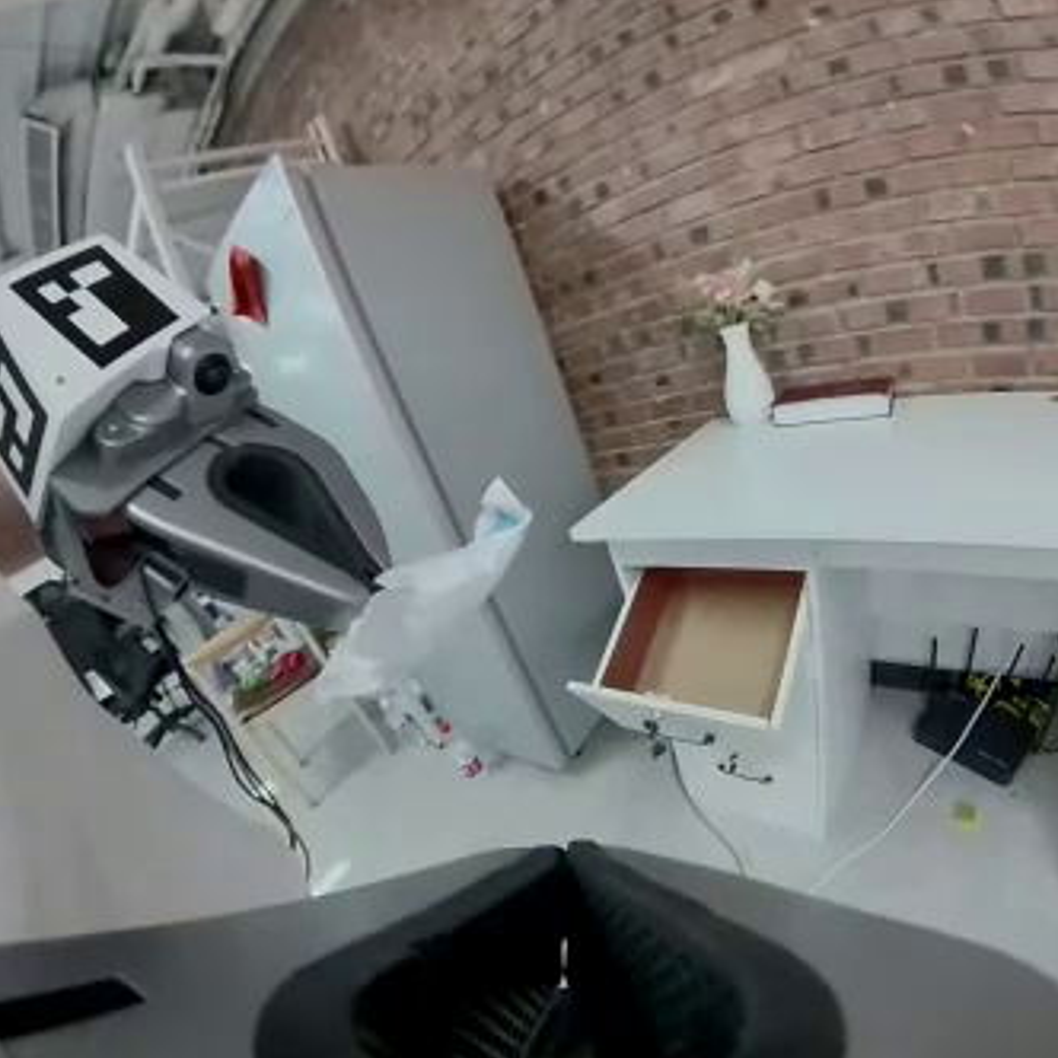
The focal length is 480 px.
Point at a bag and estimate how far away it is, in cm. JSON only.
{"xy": [431, 600], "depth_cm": 19.0}
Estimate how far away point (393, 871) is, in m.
1.420
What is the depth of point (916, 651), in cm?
117.9
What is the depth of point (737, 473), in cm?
87.2
